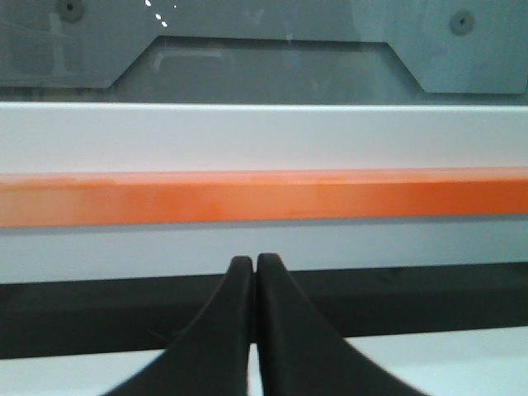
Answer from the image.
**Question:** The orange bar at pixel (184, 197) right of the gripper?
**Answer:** No

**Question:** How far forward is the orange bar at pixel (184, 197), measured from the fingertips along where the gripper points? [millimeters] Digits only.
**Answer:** 95

